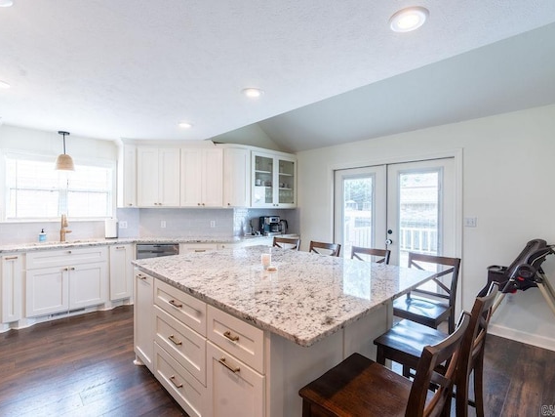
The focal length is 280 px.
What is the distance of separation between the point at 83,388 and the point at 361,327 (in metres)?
2.14

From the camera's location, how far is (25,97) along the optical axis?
104 inches

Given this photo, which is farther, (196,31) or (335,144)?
(335,144)

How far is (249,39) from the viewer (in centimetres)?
165

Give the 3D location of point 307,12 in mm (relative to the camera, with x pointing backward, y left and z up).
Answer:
(-1397, -156, 987)

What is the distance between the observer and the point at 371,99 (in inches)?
130

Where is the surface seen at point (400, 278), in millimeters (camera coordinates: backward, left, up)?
(-1798, -814, -463)

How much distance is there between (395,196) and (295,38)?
272cm

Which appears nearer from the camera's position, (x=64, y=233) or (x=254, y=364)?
(x=254, y=364)

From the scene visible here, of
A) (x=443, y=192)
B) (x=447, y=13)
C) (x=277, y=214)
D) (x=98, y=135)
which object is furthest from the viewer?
(x=277, y=214)

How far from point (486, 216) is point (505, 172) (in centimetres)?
50

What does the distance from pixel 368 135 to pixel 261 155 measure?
171 cm

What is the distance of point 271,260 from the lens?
2417 millimetres

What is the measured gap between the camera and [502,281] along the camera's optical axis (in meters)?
2.47

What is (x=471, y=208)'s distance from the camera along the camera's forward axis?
10.0 feet

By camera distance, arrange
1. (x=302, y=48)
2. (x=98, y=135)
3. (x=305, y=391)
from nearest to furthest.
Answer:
(x=305, y=391), (x=302, y=48), (x=98, y=135)

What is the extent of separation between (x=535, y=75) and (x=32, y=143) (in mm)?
5639

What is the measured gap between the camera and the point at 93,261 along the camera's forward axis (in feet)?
12.2

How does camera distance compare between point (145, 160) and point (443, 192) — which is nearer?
point (443, 192)

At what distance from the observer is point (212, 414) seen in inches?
59.7

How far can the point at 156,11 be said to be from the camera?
4.71 ft

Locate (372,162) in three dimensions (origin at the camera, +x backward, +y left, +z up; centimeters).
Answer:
(-395, -137, 66)

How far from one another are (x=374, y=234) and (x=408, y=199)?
69 cm
